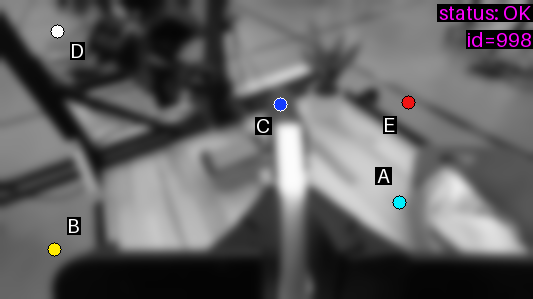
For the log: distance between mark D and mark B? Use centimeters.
360.5cm
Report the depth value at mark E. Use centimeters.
234.5cm
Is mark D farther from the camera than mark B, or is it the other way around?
mark D
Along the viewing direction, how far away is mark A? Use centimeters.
55.9cm
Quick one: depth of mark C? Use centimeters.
12.9cm
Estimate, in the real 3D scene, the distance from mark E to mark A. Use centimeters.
209.5cm
